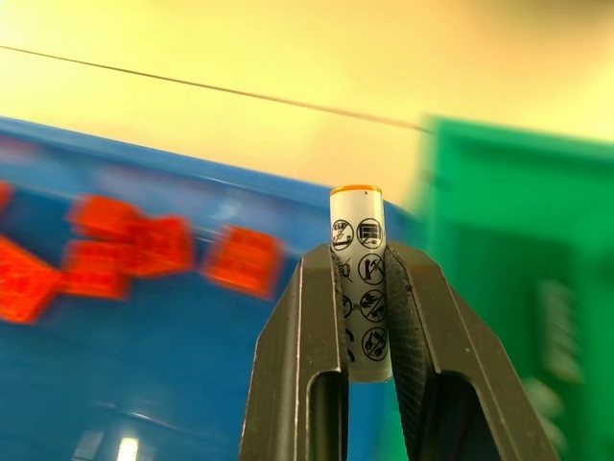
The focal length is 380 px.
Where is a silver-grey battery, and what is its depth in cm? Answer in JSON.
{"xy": [358, 289], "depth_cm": 8.9}
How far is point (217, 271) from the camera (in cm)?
20.3
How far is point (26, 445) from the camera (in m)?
0.19
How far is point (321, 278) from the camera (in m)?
0.07
